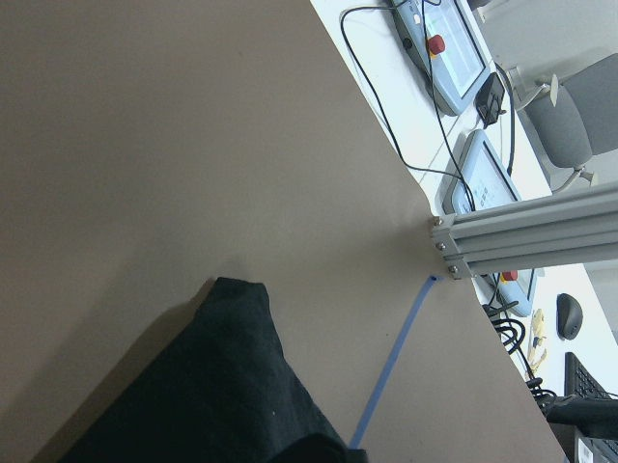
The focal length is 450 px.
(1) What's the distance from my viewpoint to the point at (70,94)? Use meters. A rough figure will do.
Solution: Around 0.25 meters.
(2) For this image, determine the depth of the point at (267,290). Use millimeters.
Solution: Around 317 millimeters.
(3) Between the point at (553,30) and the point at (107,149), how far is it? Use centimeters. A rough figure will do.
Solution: Around 235 centimeters.
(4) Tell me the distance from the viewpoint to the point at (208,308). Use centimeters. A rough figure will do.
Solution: Around 27 centimeters.
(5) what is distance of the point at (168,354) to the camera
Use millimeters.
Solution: Around 252 millimeters.
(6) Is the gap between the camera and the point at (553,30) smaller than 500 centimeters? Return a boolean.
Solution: True
